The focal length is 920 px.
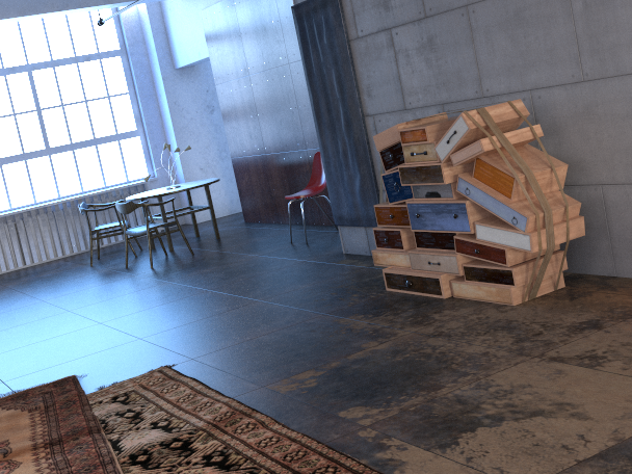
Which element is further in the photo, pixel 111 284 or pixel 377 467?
pixel 111 284

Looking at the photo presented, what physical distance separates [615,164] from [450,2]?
1.87 metres

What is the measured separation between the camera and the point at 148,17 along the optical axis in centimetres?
1437

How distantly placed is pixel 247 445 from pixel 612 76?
10.9 feet

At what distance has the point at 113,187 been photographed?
14524 millimetres

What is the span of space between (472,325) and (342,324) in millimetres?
1039

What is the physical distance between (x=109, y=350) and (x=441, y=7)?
3702 millimetres

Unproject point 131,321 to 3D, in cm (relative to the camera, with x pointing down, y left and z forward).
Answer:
(75, 163, 808)

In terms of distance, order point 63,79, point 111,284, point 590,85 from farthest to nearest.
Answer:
point 63,79
point 111,284
point 590,85

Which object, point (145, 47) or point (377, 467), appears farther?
point (145, 47)

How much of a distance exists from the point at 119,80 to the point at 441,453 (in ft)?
38.8

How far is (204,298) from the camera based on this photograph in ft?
27.7

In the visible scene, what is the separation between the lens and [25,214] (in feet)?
44.8

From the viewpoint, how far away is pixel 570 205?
5997 millimetres

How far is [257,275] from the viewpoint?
907 centimetres

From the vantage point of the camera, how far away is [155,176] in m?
15.0

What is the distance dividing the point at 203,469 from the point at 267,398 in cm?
96

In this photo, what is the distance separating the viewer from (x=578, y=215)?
608 cm

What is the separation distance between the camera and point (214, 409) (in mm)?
5085

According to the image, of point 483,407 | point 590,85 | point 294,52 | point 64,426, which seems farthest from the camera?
point 294,52

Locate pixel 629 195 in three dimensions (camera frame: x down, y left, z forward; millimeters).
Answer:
(-267, -2022, 6036)

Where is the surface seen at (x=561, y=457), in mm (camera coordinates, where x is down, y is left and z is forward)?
(874, -973, 3715)

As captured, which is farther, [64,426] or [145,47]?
[145,47]
